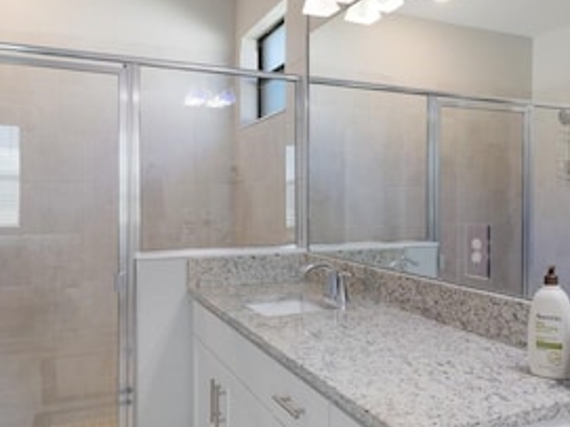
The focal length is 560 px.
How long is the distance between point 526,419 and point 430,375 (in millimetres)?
246

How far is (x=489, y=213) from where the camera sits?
1602 millimetres

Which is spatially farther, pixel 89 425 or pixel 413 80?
pixel 89 425

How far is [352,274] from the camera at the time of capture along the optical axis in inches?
87.6

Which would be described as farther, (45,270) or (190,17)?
(190,17)

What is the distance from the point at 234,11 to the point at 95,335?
207 centimetres

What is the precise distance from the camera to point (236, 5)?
3.54 metres

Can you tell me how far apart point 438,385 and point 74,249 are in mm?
2014

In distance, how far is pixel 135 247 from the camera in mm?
2452

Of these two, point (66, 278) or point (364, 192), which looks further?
point (66, 278)

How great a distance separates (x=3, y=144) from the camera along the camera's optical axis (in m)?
2.63

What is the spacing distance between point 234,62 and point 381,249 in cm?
189

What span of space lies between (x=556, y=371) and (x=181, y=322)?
1653 mm

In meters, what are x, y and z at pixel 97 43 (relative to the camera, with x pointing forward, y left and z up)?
(3.30, 1.00, 0.94)

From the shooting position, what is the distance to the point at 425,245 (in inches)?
74.4

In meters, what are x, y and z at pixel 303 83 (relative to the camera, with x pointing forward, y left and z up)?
(2.58, -0.10, 0.60)

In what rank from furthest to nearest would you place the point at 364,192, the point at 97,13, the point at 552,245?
the point at 97,13, the point at 364,192, the point at 552,245

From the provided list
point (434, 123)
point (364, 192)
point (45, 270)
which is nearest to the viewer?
point (434, 123)

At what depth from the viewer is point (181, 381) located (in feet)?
8.00

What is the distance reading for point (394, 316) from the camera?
178cm

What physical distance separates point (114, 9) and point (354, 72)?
173 cm

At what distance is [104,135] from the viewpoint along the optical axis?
8.38 ft

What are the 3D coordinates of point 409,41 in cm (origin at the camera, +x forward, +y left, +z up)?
(192, -44, 60)
